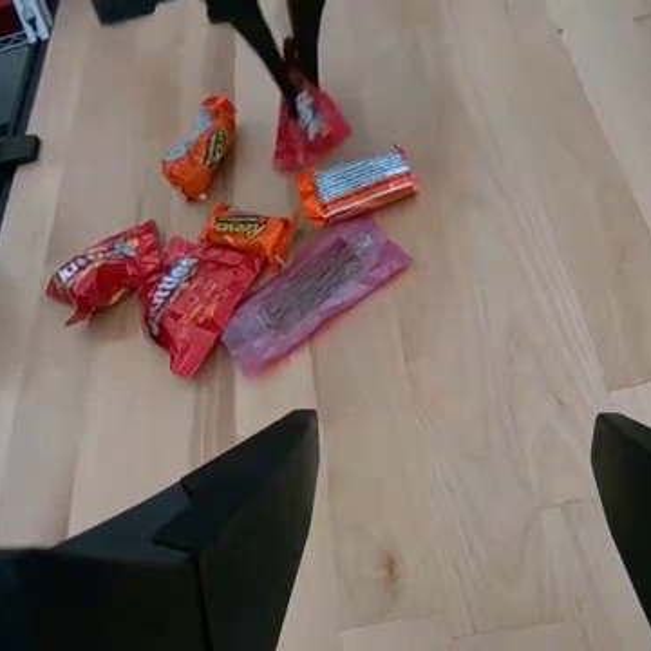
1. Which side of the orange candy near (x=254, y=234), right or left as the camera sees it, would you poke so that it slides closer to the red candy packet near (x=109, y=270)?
right
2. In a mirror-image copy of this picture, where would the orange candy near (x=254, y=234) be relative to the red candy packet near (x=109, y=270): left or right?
left
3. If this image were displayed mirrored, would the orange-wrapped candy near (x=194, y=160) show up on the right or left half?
right
